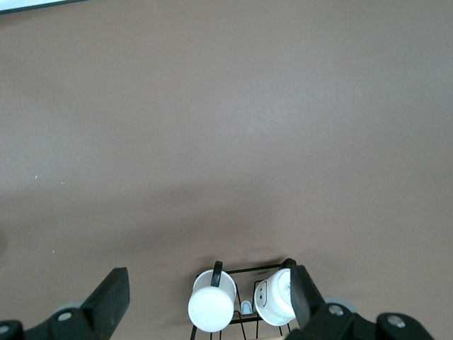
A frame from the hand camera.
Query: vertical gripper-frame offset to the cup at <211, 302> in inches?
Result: Down by 8.7in
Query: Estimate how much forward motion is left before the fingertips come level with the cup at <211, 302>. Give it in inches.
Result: 12.4in
